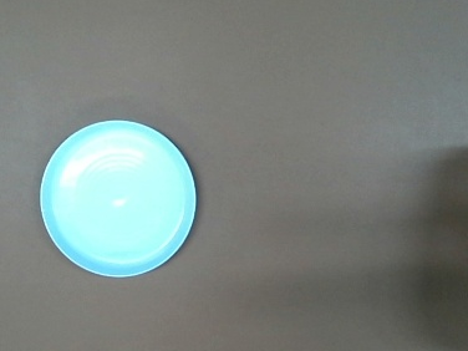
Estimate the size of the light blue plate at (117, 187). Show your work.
True span ≈ 18.5 cm
Edges: (117, 121), (117, 276)
Apparent span = 276 - 121 = 155 px
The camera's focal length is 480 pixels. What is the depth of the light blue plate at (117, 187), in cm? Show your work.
Depth = focal length · true span / apparent span = 480 · 18.5 / 155 = 57.3 cm
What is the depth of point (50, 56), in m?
0.57
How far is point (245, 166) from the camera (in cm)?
58.0
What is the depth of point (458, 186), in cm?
57.4
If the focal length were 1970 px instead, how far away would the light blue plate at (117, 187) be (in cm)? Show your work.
Depth = focal length · true span / apparent span = 1970 · 18.5 / 155 = 235.1 cm
